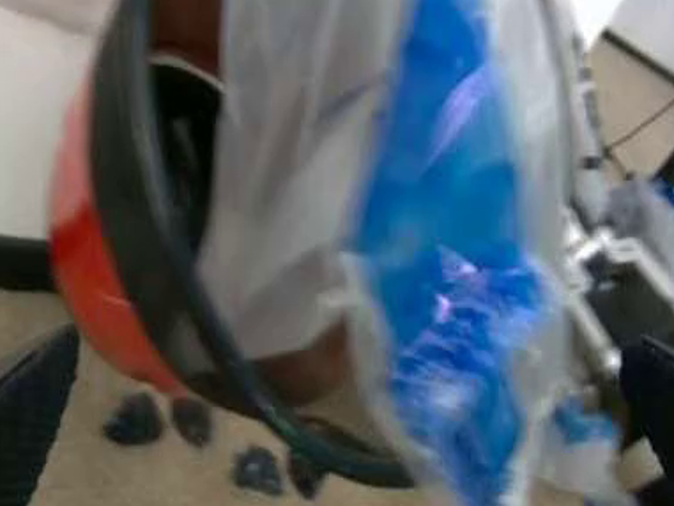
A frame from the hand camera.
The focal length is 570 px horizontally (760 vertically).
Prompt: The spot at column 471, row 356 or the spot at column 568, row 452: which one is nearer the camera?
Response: The spot at column 471, row 356

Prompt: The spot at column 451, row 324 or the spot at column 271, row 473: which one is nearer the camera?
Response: The spot at column 451, row 324

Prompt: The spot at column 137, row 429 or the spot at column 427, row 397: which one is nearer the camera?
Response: The spot at column 427, row 397

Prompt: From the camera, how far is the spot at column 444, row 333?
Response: 15 centimeters

